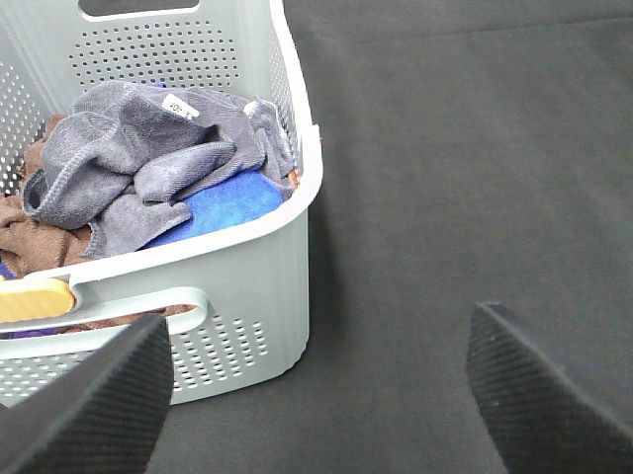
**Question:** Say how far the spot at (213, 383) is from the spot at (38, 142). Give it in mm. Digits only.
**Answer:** 287

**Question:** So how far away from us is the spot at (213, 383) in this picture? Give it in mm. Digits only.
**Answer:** 340

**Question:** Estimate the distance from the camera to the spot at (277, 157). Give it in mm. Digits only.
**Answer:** 453

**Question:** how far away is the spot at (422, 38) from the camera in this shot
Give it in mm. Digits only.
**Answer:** 696

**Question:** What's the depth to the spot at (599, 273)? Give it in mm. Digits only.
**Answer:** 426

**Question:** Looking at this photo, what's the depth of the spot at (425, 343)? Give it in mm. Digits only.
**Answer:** 386

